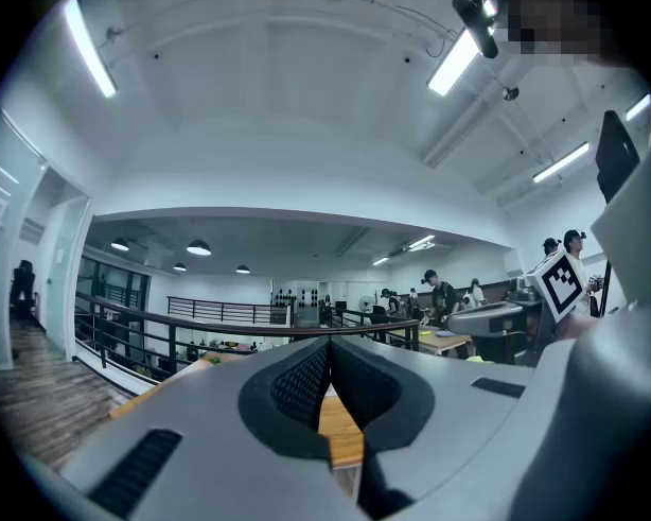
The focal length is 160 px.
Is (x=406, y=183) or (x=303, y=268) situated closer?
(x=406, y=183)

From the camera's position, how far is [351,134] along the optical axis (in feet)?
6.537

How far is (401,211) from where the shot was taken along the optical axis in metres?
1.846

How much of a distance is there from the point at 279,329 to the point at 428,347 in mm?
1530

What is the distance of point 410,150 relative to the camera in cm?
216.6

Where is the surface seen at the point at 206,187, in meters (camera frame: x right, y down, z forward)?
(-1.314, -0.803, 1.433)

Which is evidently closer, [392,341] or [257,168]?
[257,168]

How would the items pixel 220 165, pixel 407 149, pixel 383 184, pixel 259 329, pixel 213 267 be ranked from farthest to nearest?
pixel 213 267 → pixel 407 149 → pixel 383 184 → pixel 220 165 → pixel 259 329

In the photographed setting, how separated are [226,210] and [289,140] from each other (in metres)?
1.225

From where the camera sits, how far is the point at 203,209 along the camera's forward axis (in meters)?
1.417

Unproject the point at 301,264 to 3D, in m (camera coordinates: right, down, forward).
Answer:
(-1.018, 0.183, 6.777)

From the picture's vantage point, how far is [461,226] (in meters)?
2.056

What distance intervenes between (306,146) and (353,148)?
661 mm

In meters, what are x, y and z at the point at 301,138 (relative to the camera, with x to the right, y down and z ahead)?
(-0.318, -1.624, 1.812)

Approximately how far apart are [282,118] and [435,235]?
2.806 m

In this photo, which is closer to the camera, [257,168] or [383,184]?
[257,168]

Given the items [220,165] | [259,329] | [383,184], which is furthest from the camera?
[383,184]

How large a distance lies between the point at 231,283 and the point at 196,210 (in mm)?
5767

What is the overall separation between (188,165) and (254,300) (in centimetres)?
589.9

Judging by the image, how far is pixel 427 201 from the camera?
202.4 centimetres

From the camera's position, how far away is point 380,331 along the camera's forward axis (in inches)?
59.42

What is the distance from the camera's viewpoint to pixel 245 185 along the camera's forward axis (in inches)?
59.91

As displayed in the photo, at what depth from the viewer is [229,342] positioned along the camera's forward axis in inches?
235.82
